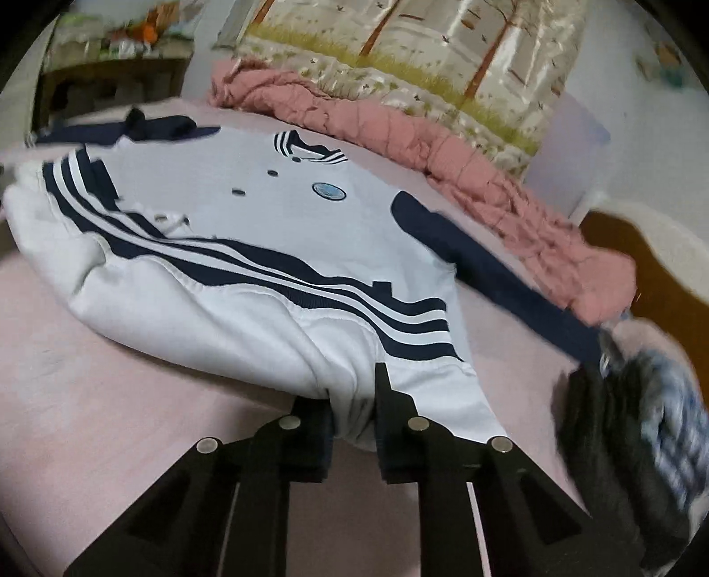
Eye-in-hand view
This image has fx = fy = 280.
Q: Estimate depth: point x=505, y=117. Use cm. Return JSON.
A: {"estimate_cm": 90.1}
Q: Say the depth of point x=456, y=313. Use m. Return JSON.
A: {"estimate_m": 0.262}
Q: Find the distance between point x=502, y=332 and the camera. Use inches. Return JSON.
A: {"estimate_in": 11.9}
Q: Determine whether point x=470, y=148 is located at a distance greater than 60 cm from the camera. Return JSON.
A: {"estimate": true}
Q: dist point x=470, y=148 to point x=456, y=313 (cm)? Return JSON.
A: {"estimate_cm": 83.1}
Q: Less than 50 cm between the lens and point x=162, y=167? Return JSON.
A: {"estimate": true}
